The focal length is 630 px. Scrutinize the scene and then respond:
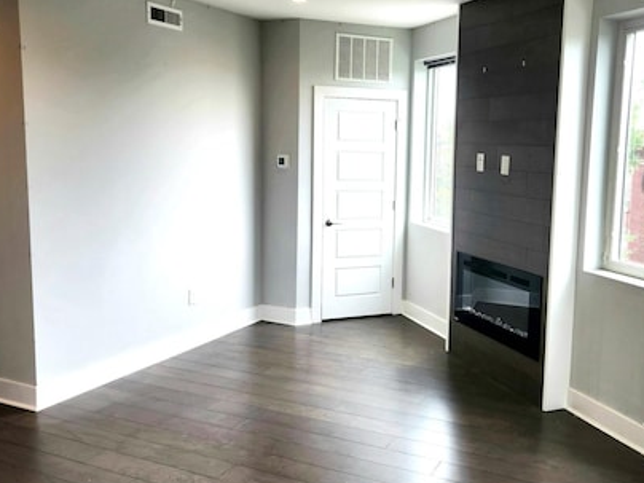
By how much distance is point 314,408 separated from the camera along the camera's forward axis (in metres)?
3.85

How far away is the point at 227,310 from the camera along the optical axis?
5.44 m

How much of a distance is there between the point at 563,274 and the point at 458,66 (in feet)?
5.93

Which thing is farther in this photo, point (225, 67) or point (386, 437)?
point (225, 67)

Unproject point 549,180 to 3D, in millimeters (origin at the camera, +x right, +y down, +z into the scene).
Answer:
(1346, -359, 3608)

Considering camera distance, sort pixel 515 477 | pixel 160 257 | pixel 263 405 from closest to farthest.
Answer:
pixel 515 477, pixel 263 405, pixel 160 257

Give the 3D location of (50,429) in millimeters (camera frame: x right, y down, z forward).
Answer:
(-1471, 1025, 3633)

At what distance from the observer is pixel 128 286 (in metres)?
4.45

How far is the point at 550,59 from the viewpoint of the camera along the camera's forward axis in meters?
3.55

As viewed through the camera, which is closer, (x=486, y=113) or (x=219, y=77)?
(x=486, y=113)

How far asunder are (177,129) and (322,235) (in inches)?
62.6

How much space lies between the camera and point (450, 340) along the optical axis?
4853mm

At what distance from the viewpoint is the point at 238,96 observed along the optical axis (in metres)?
5.30

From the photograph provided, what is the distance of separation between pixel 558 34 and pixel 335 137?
2.44 metres

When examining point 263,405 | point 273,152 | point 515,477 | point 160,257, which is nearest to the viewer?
point 515,477

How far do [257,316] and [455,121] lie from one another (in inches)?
98.3

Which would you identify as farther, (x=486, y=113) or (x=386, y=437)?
(x=486, y=113)

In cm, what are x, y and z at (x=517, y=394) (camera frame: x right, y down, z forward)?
(126, 99, 398)

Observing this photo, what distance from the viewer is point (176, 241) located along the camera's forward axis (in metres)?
4.82

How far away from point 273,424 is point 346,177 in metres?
2.63

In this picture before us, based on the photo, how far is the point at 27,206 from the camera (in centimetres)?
373

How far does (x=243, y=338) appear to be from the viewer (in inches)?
208

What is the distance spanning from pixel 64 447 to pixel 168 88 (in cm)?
246
